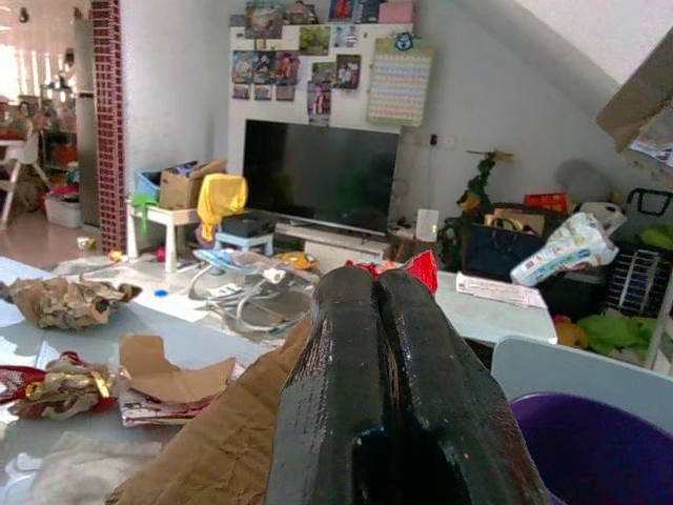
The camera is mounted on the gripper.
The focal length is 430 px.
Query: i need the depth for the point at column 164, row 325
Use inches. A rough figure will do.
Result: 20 in.
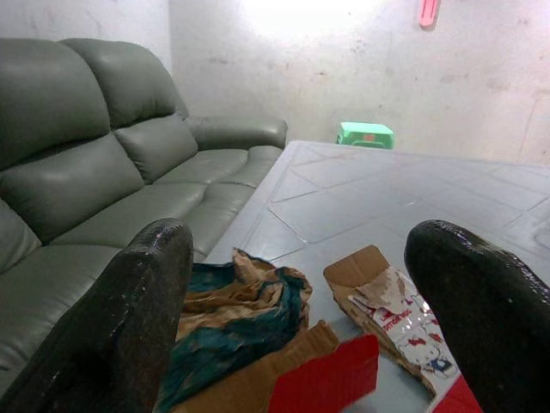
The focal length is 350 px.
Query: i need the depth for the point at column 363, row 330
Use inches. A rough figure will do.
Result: 10 in.
